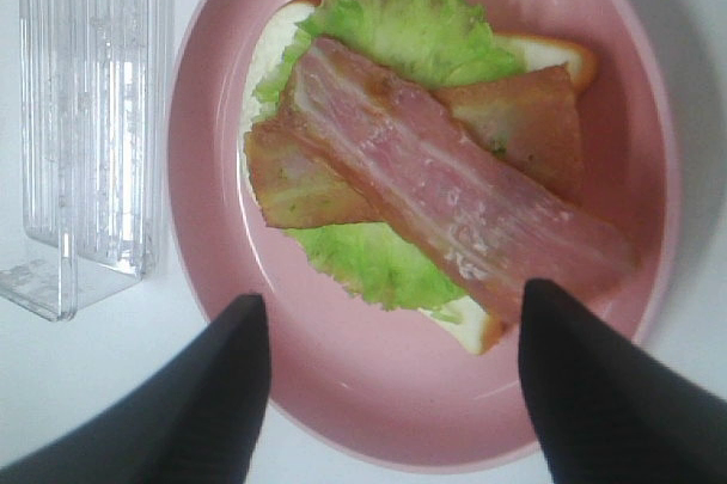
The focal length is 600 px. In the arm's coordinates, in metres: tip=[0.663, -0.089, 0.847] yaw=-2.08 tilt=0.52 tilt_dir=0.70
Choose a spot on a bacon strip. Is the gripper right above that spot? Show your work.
Bacon strip: at (487, 224)
Where the gripper would land: (493, 237)
Gap right in the picture ≈ -0.002 m
Gap up in the picture ≈ 0.003 m
Picture right, in the arm's axes = (cos(yaw), sin(yaw)) = (cos(-2.08), sin(-2.08)) = (-0.487, -0.873)
Picture up, in the arm's axes = (-sin(yaw), cos(yaw)) = (0.873, -0.487)
Move = gap right · picture right + gap up · picture up = -0.002 · (-0.487, -0.873) + 0.003 · (0.873, -0.487) = (0.004, 0.000) m
New position = tip + move = (0.663, -0.089) + (0.004, 0.000) = (0.667, -0.089) m
Length of the move = √(0.004² + 0.000²) = 0.004 m
Lined up (within 0.02 m)? 0.004 < 0.02, so yes
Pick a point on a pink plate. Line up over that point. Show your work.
Pink plate: at (371, 379)
Where the gripper would land: (493, 237)
Gap right in the picture ≈ -0.059 m
Gap up in the picture ≈ -0.080 m
Picture right, in the arm's axes = (cos(yaw), sin(yaw)) = (cos(-2.08), sin(-2.08)) = (-0.487, -0.873)
Picture up, in the arm's axes = (-sin(yaw), cos(yaw)) = (0.873, -0.487)
Move = gap right · picture right + gap up · picture up = -0.059 · (-0.487, -0.873) + (-0.080) · (0.873, -0.487) = (-0.041, 0.090) m
New position = tip + move = (0.663, -0.089) + (-0.041, 0.090) = (0.622, 0.001) m
Length of the move = √((-0.041)² + 0.090²) = 0.099 m
Lined up to begin with (within 0.02 m)? 0.099 ≥ 0.02, so no
